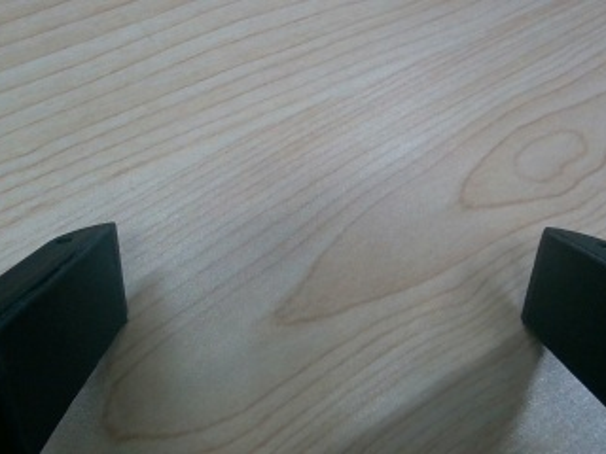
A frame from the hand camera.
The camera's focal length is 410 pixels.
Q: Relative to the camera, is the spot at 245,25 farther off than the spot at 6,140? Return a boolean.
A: true
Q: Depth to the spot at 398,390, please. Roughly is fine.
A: 91mm
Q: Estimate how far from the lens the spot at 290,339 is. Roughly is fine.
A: 94mm
